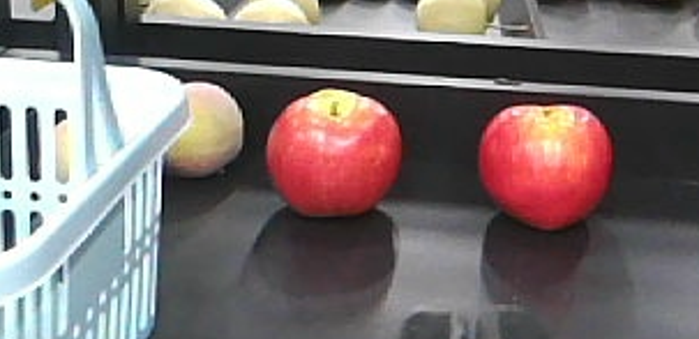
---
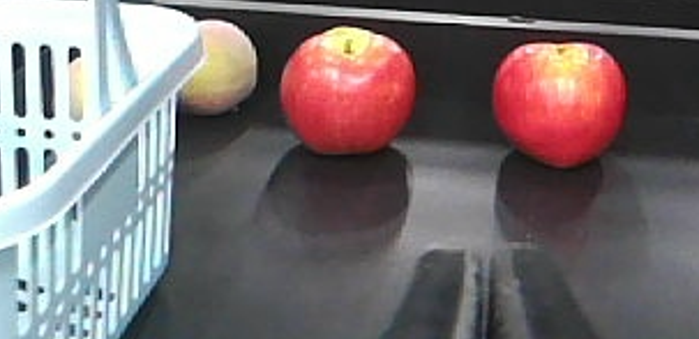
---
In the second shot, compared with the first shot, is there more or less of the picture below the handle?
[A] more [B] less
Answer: [A] more
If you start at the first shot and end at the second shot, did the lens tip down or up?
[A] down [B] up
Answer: [A] down
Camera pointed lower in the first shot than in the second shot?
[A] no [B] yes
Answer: [A] no
